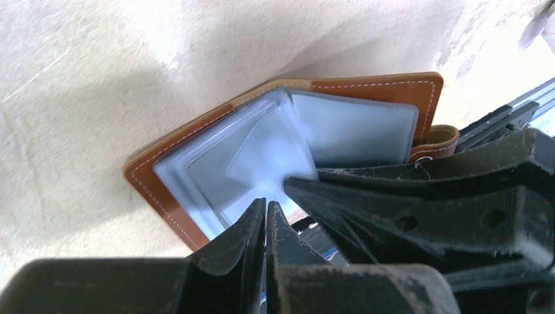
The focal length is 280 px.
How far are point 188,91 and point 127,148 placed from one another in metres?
0.036

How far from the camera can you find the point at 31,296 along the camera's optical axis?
0.098 feet

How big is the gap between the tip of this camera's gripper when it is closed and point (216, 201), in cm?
2.7

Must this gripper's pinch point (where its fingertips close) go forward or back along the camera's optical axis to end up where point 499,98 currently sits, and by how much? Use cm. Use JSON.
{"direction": "forward", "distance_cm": 19.3}

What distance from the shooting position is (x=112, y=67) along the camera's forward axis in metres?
0.101

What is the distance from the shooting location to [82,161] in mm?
112

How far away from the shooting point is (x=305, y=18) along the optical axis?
0.133m

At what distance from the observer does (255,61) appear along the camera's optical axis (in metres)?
0.131

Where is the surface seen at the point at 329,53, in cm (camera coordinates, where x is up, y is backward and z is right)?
(5.8, -15.3, 2.6)

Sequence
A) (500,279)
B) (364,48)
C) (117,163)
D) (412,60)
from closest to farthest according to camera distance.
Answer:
(500,279)
(117,163)
(364,48)
(412,60)

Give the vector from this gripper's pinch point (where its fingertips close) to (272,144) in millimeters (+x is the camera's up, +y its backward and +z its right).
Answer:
(32, -1, 3)

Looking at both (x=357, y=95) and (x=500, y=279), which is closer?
(x=500, y=279)

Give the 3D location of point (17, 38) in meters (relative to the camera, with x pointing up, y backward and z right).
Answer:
(0.036, -0.083, -0.079)

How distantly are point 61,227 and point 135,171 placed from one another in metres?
0.041

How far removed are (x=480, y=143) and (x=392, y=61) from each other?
24.5cm

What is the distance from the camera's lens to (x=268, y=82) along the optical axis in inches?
5.56

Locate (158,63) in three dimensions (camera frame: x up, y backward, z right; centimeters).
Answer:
(3.7, -10.8, -4.8)

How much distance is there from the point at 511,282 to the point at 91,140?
0.161 metres

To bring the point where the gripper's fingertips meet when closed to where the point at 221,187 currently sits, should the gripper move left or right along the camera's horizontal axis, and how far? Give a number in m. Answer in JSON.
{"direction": "left", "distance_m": 0.024}

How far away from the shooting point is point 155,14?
99mm

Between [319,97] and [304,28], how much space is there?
0.034m

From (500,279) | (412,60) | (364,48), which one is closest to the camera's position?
(500,279)

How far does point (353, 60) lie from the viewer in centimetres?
16.6

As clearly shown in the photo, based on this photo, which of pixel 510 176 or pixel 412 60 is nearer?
pixel 510 176

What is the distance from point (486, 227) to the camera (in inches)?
3.61

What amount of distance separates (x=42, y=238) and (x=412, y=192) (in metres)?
0.164
